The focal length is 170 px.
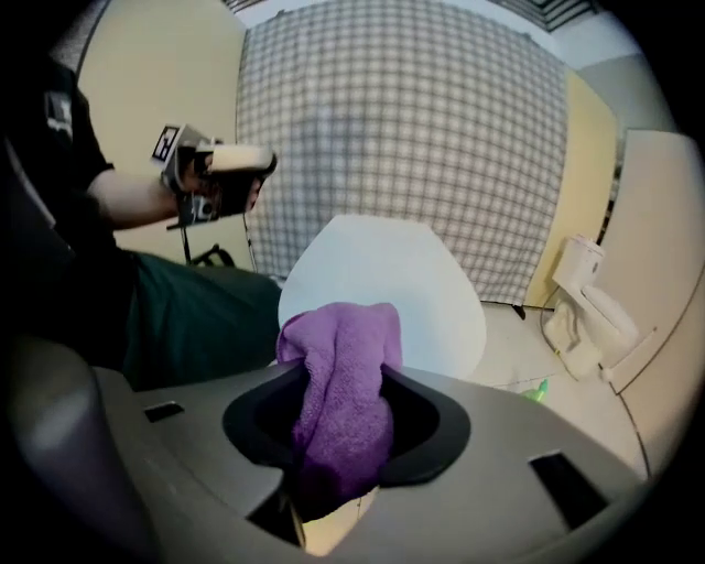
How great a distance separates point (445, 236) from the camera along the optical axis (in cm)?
79.0

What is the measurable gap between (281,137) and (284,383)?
1046mm

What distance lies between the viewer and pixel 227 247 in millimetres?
871

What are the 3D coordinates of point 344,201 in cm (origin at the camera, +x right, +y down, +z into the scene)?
(-3.1, -39.1, 78.7)

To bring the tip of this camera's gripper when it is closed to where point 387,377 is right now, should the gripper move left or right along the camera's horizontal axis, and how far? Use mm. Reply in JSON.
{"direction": "right", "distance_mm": 26}

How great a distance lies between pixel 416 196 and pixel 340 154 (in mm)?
413

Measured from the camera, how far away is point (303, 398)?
0.258ft

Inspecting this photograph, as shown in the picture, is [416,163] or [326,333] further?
[416,163]

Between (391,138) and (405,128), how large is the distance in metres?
0.081

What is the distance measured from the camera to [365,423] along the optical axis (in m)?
0.067

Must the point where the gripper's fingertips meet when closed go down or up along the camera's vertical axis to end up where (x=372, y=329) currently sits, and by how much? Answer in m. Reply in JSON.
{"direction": "up", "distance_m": 0.022}

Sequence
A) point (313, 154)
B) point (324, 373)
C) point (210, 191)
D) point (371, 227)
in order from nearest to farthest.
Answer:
point (324, 373) < point (210, 191) < point (371, 227) < point (313, 154)

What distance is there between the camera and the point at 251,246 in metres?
1.061

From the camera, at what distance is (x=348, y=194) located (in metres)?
0.768

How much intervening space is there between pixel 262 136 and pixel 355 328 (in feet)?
3.664

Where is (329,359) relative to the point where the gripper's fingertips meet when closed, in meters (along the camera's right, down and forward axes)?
(-0.004, -0.009, -0.021)

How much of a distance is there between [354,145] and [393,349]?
0.859 metres

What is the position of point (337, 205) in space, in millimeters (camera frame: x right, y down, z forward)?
(-65, -374, 802)

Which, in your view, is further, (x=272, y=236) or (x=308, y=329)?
(x=272, y=236)

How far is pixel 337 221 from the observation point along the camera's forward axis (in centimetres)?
62.5

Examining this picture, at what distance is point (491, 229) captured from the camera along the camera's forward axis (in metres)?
0.721

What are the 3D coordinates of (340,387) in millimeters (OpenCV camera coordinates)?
(-5, 56, 77)

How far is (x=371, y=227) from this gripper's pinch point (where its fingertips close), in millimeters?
542

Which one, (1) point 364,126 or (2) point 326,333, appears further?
(1) point 364,126

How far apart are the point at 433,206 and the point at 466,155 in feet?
0.983

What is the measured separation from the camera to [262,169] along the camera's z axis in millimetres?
154

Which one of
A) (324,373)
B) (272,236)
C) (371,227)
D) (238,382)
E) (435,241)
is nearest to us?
(238,382)
